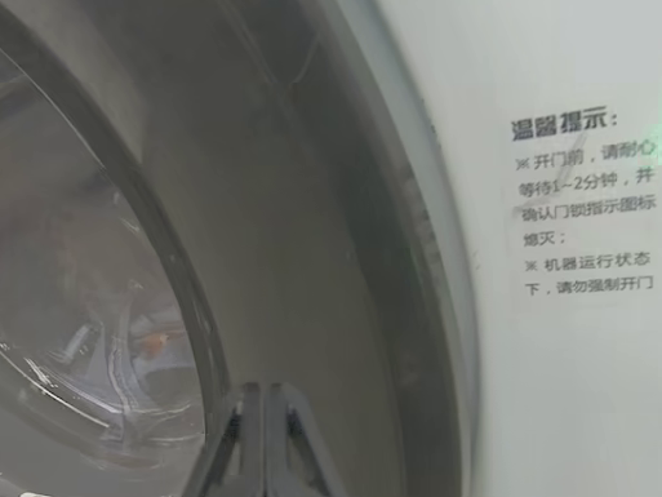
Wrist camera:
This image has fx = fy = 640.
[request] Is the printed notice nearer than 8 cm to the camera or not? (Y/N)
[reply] N
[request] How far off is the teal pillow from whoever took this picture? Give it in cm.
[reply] no teal pillow in view
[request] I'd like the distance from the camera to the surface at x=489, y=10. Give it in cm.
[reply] 15.9
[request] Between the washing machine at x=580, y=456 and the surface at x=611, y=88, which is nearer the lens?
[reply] surface at x=611, y=88
